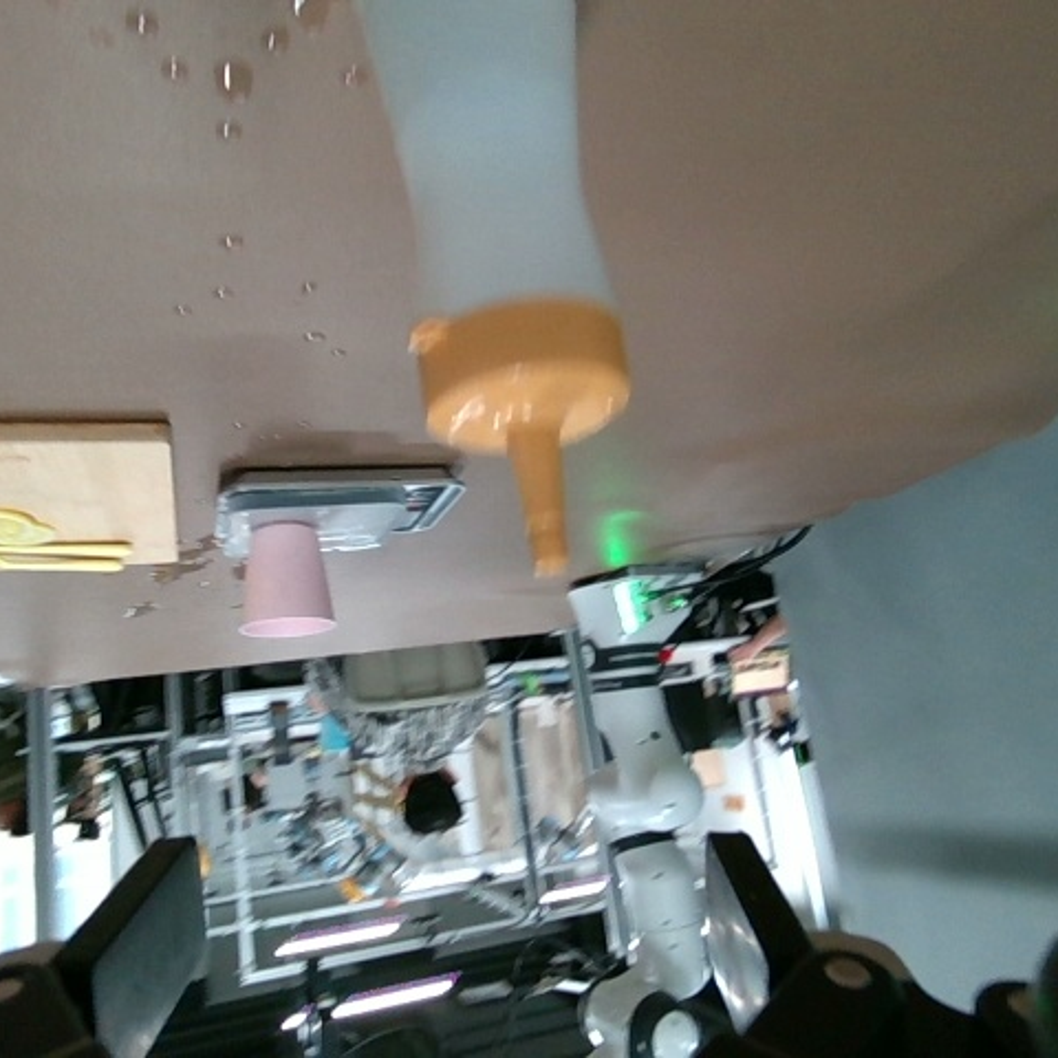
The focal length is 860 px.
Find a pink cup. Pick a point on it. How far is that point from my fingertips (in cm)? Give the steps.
Where the fingertips would meet: at (455, 843), depth ≈ 16.4 cm
Pink cup: at (283, 594), depth ≈ 67.5 cm
Ahead = object depth - fingertip depth = 67.5 - 16.4 = 51.1 cm
Right of the fingertips ≈ -17.0 cm
Down from the fingertips ≈ -1.1 cm
Distance = √(ahead² + right² + down²) = √(51.1² + (-17.0)² + (-1.1)²) = 53.9 cm
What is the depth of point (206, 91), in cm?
30.5
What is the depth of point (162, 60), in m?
0.288
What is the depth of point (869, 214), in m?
0.445
